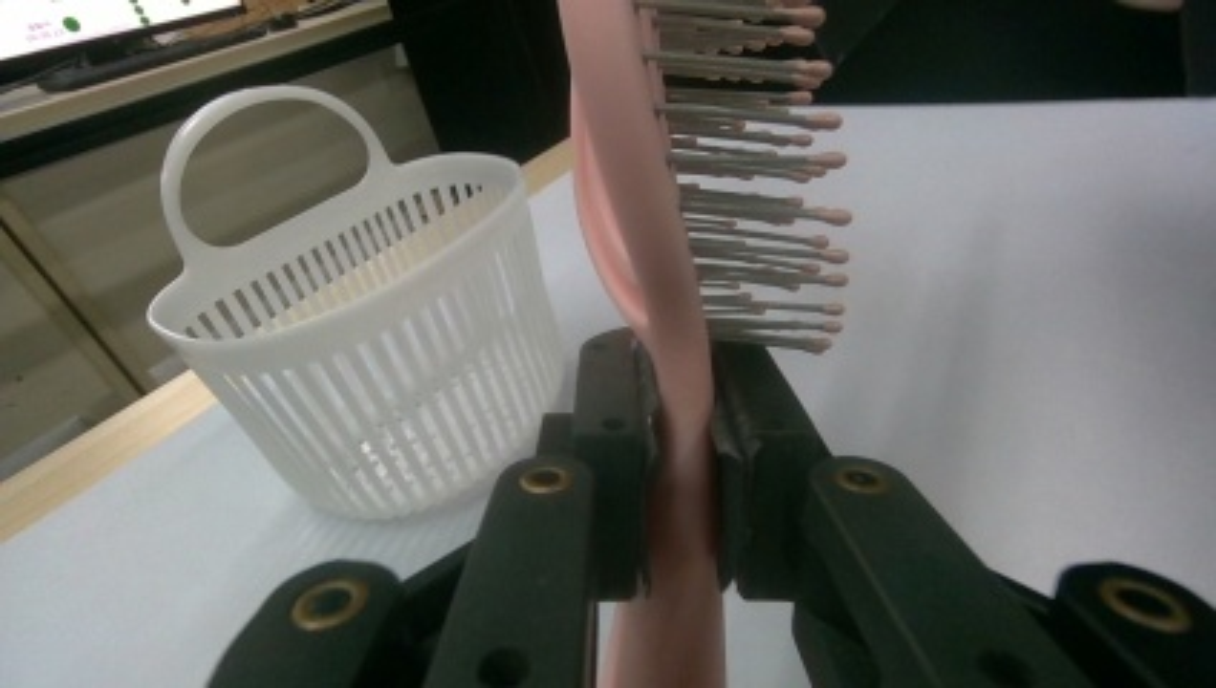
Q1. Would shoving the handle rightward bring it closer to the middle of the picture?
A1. Yes

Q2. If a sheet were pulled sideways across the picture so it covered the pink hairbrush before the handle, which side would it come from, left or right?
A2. Right

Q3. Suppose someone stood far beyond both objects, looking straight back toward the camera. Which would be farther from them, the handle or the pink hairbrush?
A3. The pink hairbrush

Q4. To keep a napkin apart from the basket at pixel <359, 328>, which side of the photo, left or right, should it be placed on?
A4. Right

